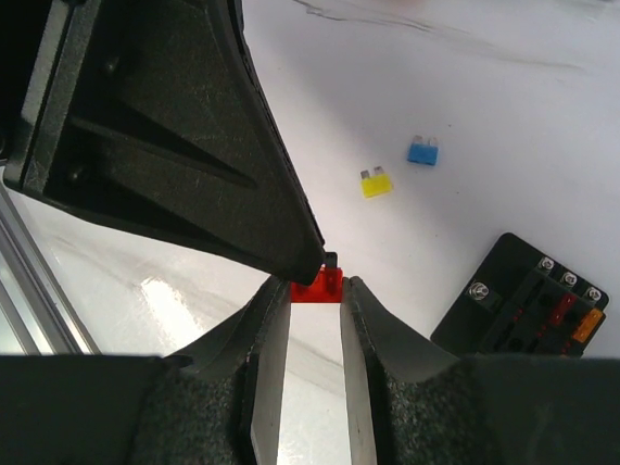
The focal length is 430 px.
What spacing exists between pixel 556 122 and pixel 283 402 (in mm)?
253

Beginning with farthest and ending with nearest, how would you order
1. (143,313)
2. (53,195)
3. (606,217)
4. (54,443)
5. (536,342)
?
(143,313) → (606,217) → (536,342) → (53,195) → (54,443)

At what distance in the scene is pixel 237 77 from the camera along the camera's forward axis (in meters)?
0.111

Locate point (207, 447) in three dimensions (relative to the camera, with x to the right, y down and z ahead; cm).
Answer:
(-1.2, 2.5, 5.0)

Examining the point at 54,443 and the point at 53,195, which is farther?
the point at 53,195

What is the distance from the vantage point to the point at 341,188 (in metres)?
0.290

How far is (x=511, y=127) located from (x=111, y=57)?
251mm

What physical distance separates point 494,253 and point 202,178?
0.205 m

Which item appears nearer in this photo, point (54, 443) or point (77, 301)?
point (54, 443)

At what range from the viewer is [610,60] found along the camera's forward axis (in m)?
0.273

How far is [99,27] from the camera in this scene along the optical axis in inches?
3.87

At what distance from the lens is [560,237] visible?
25.8 centimetres

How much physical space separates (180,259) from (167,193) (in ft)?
0.635

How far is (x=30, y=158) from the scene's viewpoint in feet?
0.340

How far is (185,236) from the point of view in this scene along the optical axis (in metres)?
0.119

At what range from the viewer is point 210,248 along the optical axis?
0.123 meters

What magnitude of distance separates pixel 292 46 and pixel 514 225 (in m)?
0.203

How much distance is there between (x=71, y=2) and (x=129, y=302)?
0.798 ft

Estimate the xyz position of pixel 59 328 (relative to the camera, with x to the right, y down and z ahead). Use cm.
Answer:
(-18.0, 6.9, 30.9)

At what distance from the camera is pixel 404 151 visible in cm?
28.7

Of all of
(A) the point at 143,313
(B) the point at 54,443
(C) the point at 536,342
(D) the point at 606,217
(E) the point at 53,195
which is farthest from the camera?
(A) the point at 143,313

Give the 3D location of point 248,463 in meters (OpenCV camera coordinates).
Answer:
(-0.010, 0.036, 0.067)

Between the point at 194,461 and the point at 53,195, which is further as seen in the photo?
the point at 53,195
